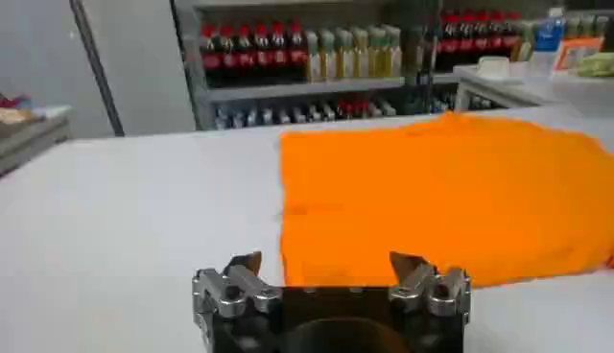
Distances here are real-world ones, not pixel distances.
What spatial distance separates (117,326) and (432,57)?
4.536ft

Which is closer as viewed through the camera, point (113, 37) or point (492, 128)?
point (492, 128)

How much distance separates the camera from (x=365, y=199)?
0.435 m

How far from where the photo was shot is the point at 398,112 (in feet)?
4.998

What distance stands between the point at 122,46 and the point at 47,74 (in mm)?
461

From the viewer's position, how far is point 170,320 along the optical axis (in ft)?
0.907

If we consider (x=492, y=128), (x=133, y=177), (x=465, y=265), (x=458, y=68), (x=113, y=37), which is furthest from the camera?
(x=113, y=37)

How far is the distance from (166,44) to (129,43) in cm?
20.5

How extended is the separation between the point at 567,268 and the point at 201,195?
44.5 cm

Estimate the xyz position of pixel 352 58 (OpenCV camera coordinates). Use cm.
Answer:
(19.3, -52.7, 137.1)

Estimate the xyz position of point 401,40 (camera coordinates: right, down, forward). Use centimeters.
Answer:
(41.2, -61.6, 138.9)

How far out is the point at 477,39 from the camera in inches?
55.63

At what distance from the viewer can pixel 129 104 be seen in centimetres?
190.6

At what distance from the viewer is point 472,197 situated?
42.6 centimetres

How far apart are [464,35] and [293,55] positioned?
775 millimetres

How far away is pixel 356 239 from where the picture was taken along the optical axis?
35.9 centimetres

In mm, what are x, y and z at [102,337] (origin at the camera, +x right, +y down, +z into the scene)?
(-174, 132, 265)

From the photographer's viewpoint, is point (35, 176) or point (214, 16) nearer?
point (35, 176)

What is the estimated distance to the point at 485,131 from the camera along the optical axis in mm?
629

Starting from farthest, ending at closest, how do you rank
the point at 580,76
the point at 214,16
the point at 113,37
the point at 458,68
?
the point at 113,37, the point at 214,16, the point at 458,68, the point at 580,76

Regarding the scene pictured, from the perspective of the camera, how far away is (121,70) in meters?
1.817

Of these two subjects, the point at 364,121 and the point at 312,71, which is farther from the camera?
the point at 312,71

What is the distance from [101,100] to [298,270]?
81.15 inches
